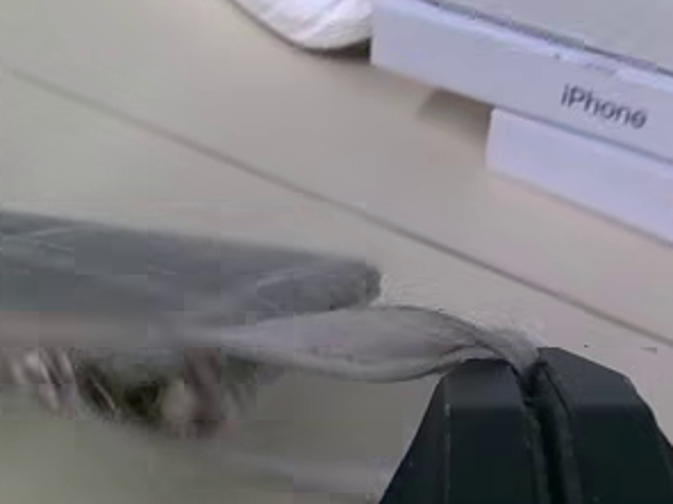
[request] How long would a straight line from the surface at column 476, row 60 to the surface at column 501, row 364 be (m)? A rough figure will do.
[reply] Approx. 0.25 meters.
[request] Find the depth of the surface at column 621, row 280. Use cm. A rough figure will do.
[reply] Approx. 29 centimeters.
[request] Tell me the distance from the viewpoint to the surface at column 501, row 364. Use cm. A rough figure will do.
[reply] Approx. 9 centimeters.
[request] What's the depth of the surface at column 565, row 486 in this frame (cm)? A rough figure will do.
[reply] Approx. 7 centimeters.
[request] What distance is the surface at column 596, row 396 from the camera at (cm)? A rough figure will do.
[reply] Approx. 8 centimeters.
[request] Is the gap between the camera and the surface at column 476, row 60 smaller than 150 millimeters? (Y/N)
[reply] N.
